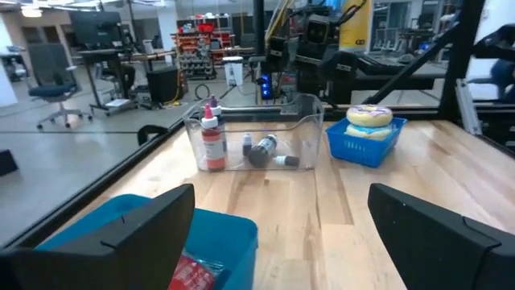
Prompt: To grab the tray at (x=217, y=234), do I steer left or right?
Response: Left.

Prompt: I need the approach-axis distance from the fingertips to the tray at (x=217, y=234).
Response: 128 mm forward.

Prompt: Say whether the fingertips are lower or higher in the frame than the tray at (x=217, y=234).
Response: Higher.

